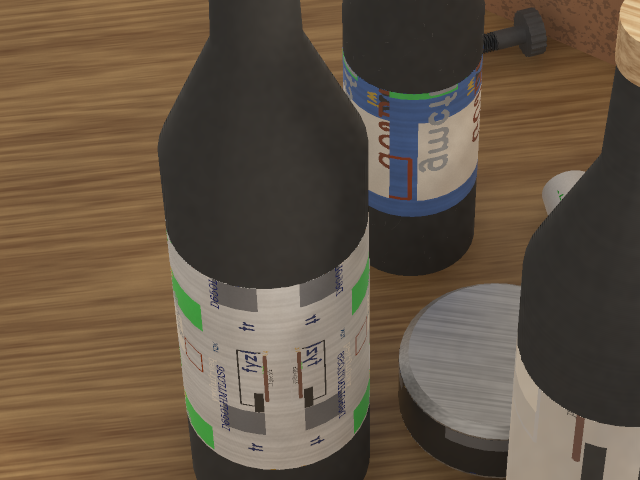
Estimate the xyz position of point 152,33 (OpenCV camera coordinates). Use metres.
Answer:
(-0.086, -0.106, 1.065)

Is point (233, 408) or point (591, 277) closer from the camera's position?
point (591, 277)

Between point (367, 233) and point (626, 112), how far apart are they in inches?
6.41

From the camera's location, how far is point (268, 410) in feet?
2.624

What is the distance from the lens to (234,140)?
2.326 ft

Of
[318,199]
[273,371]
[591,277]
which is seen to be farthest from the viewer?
[273,371]

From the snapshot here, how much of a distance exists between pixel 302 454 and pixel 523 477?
10.4 cm

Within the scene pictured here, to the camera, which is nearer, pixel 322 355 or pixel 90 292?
pixel 322 355

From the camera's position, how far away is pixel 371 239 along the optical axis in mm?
940

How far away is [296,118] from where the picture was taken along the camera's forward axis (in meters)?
0.708

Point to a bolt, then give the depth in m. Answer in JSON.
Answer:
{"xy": [520, 34], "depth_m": 1.035}

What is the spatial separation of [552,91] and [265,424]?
29.9cm

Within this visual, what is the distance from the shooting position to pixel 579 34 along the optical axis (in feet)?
3.414

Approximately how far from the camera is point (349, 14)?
858mm

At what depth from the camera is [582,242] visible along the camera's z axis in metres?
0.669

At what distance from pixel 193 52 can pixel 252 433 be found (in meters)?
0.299

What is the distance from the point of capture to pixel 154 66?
1.048 m

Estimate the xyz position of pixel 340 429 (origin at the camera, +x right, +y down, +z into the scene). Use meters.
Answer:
(0.008, 0.075, 0.825)
